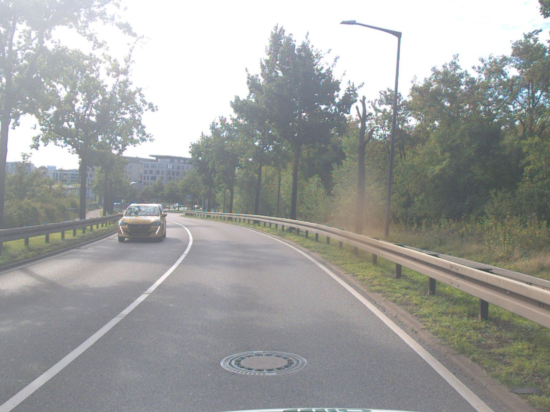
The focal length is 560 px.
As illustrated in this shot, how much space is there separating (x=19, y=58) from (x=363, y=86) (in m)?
16.9

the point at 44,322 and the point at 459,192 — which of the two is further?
the point at 459,192

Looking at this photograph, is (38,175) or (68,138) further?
(38,175)

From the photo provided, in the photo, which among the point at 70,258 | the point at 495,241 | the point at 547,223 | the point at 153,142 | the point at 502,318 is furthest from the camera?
the point at 153,142

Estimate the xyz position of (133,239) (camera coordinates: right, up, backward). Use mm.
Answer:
(-5978, -1351, -23794)

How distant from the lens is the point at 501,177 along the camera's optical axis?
117 feet

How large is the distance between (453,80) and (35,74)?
30355 millimetres

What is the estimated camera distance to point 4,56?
1548 centimetres

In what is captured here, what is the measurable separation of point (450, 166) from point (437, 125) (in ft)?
35.0

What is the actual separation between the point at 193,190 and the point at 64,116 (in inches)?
2068

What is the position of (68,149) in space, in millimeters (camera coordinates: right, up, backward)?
(-9876, 2601, -26990)

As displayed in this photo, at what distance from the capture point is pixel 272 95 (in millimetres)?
26241

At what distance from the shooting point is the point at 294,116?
28.6 m

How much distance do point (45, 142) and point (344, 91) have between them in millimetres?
15874

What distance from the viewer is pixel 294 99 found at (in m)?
28.7

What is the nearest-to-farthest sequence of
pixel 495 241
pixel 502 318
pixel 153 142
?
1. pixel 502 318
2. pixel 495 241
3. pixel 153 142

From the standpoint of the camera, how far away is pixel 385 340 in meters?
6.27

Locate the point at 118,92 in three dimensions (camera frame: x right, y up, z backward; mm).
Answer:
(-7222, 5003, -25860)

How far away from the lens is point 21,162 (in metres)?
44.2

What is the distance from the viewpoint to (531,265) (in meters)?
13.2

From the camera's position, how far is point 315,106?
2907 cm

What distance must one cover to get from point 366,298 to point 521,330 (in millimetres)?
3065

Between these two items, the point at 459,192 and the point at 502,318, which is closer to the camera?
the point at 502,318
